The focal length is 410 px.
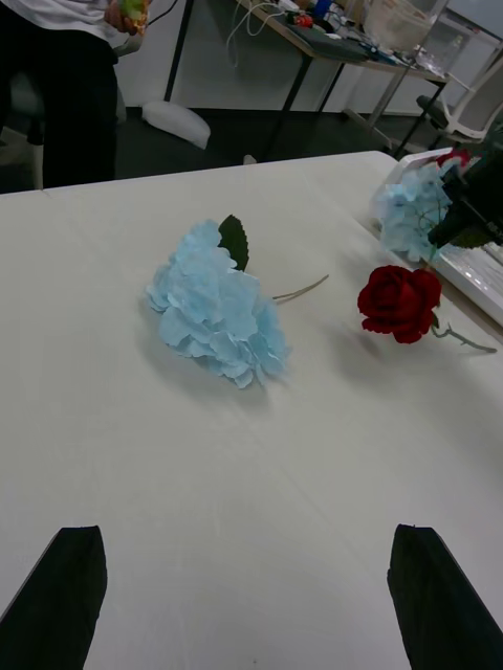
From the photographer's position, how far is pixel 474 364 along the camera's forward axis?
57.9 centimetres

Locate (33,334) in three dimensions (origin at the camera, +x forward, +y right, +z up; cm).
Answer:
(34.9, -18.4, 0.1)

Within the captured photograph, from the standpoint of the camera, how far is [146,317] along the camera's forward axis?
407 millimetres

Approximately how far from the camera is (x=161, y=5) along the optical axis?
1.88m

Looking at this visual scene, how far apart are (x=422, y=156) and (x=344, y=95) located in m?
3.19

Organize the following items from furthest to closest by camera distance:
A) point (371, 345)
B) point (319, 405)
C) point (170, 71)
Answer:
point (170, 71) → point (371, 345) → point (319, 405)

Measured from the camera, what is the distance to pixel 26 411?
307 millimetres

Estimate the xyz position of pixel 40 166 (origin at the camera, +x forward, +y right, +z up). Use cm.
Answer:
(143.4, -73.4, 59.4)

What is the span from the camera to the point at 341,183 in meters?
0.81

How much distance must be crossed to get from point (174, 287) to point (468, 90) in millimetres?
3490

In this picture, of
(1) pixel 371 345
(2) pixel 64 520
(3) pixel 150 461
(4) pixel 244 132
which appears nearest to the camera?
(2) pixel 64 520

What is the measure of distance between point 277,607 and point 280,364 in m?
0.19

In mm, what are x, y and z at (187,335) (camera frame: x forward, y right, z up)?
(379, -57, 0)

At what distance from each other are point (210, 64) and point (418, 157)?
81.03 inches

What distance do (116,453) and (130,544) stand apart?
66 millimetres

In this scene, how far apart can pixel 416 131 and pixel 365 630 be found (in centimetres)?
390.2

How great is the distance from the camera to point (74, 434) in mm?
310

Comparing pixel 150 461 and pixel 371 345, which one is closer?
pixel 150 461

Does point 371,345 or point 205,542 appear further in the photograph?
point 371,345

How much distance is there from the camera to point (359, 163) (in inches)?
36.09

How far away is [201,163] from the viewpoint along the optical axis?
2137 millimetres

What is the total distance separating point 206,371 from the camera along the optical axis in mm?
394

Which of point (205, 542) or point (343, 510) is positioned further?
point (343, 510)
